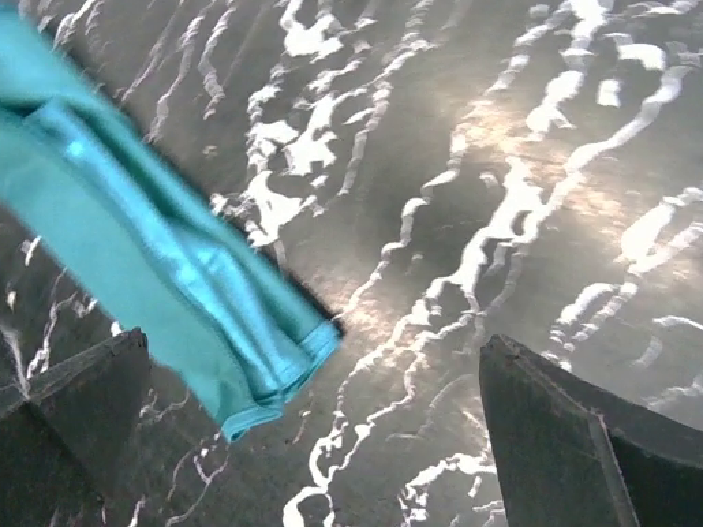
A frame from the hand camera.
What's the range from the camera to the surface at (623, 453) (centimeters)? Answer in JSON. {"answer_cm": 7.7}
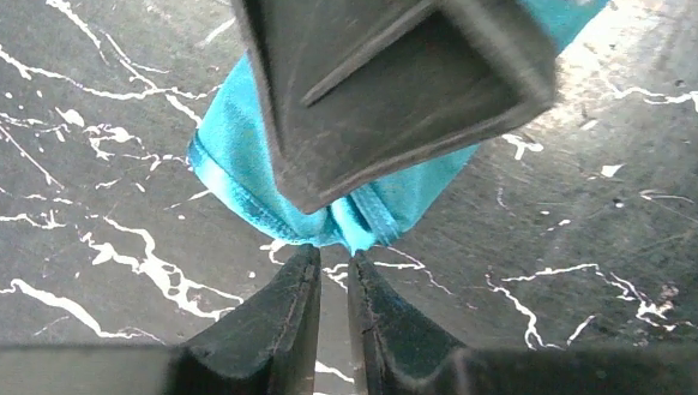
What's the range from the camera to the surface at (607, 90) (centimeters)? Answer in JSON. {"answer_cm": 18.9}
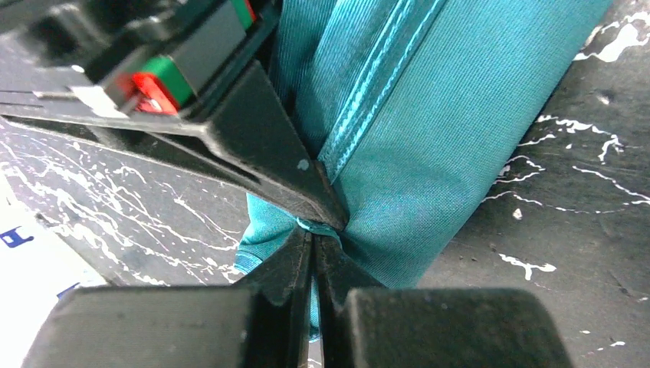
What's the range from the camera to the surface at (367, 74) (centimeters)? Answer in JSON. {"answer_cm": 9.4}
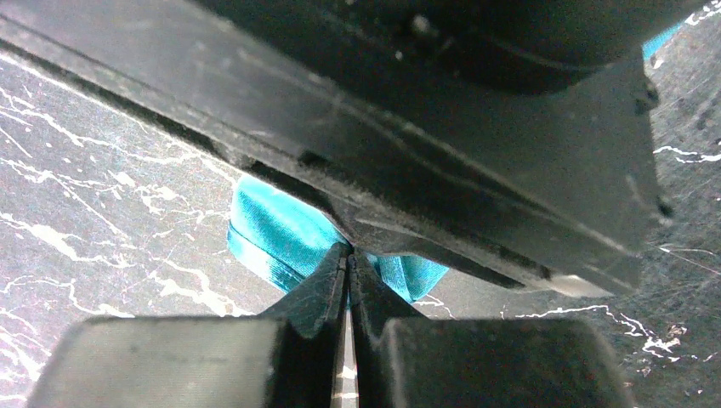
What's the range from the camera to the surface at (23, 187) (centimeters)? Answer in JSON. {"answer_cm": 18.8}
